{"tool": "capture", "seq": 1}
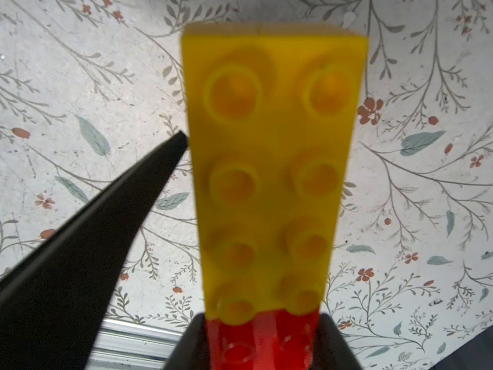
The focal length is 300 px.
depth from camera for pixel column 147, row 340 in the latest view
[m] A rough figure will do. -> 0.30 meters
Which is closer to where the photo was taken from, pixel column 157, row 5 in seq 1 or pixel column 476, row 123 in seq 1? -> pixel column 157, row 5 in seq 1
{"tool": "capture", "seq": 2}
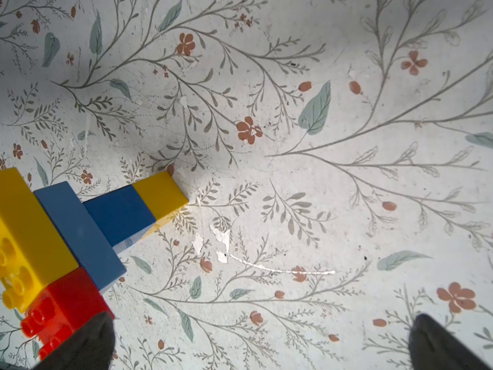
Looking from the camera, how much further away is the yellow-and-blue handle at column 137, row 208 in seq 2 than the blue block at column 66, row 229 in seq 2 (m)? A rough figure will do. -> 0.04 meters
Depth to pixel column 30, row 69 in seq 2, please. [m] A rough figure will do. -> 0.30 meters
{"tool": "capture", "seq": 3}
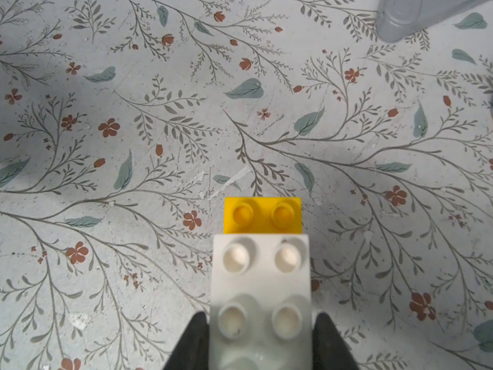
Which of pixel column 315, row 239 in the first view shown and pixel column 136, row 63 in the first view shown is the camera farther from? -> pixel column 136, row 63 in the first view shown
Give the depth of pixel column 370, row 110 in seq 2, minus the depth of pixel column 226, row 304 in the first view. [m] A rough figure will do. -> 0.09 meters
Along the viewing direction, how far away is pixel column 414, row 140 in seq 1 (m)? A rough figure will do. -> 0.20 meters
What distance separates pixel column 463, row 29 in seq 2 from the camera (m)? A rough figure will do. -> 0.14 meters
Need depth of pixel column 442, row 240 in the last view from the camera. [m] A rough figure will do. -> 0.23 meters
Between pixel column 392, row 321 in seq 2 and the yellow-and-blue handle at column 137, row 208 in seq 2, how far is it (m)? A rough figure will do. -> 0.19 meters
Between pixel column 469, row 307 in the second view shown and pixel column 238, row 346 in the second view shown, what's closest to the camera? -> pixel column 469, row 307 in the second view shown
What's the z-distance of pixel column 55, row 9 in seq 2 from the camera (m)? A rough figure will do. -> 0.26 meters
